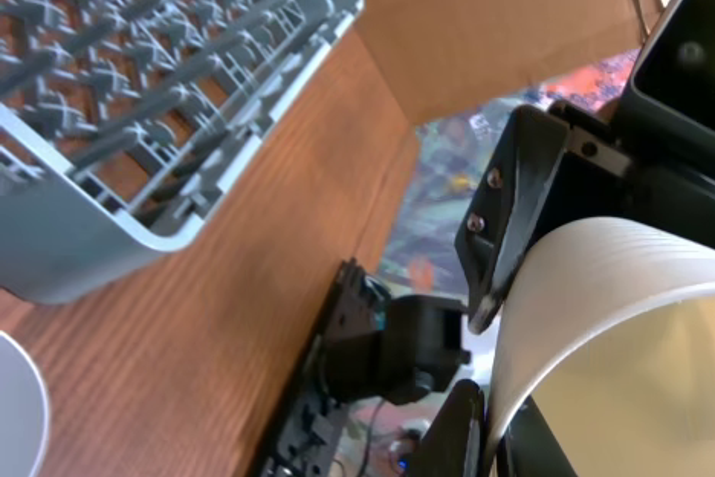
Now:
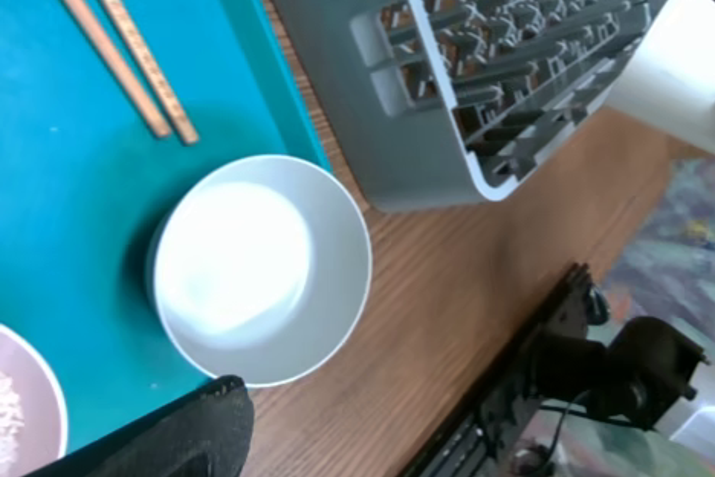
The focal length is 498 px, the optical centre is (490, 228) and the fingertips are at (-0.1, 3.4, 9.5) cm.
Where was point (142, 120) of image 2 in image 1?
out of view
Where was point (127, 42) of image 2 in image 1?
out of view
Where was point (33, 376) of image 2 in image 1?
out of view
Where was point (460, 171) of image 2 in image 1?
[118, 234]
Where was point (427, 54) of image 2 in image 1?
[1, 127]
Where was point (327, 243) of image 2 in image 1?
out of view
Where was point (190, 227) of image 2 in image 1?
out of view
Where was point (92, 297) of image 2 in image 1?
out of view
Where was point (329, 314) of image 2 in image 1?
[7, 466]
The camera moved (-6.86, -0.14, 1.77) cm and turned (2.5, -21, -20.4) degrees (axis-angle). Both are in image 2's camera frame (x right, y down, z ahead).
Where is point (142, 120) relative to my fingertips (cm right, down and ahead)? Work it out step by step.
Same point in image 1: out of view, so can't triangulate
Estimated depth ≈ 24.9 cm
Right of the camera ≈ -17.6 cm
Down from the camera ≈ -5.5 cm
From the fingertips = (right, down, depth) − fingertips = (-17.6, -5.5, 24.9) − (-0.1, 3.4, 9.5) = (-17.5, -8.9, 15.4) cm
Would the fingertips close on that exact spot? no
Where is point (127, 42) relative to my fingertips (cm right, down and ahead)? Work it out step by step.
Same point in image 1: out of view, so can't triangulate
Estimated depth ≈ 24.0 cm
Right of the camera ≈ -17.7 cm
Down from the camera ≈ -9.1 cm
From the fingertips = (right, down, depth) − fingertips = (-17.7, -9.1, 24.0) − (-0.1, 3.4, 9.5) = (-17.6, -12.5, 14.5) cm
Would the fingertips close on that exact spot? no
